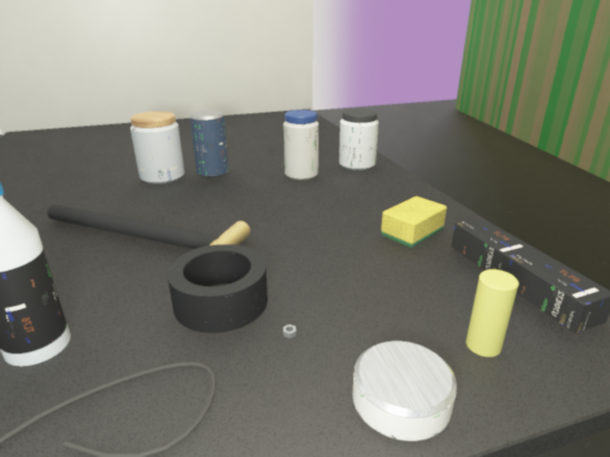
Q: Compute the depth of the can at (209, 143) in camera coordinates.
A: 856 millimetres
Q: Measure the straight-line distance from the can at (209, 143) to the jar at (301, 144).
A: 180 millimetres
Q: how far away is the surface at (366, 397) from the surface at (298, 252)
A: 292 millimetres
